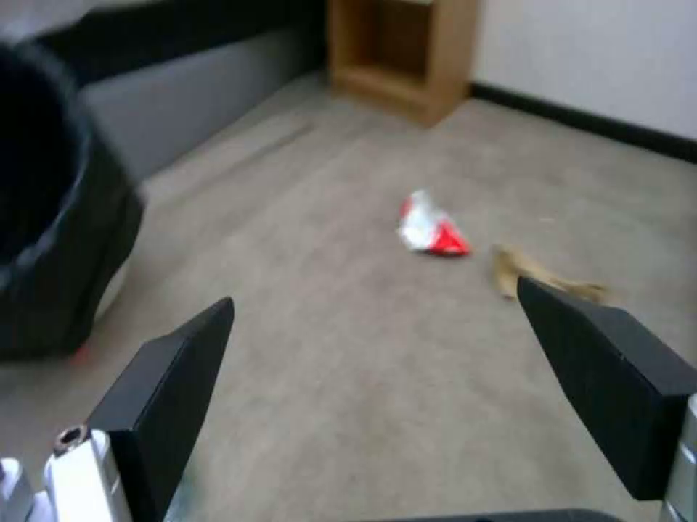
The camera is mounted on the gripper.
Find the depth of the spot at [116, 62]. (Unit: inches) The spot at [116, 62] sits 32.0 inches from the camera.
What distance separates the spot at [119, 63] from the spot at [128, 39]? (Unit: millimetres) The straight-line distance between the spot at [119, 63] and the spot at [128, 39] is 45 millimetres.
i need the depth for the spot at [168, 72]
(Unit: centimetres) Measured from the camera, the spot at [168, 72] is 89.8 centimetres away.
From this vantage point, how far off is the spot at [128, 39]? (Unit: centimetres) In this image, the depth of the spot at [128, 39] is roughly 81.4 centimetres.
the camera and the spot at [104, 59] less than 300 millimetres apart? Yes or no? No.
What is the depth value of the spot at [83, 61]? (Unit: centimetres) The spot at [83, 61] is at a depth of 75.4 centimetres.
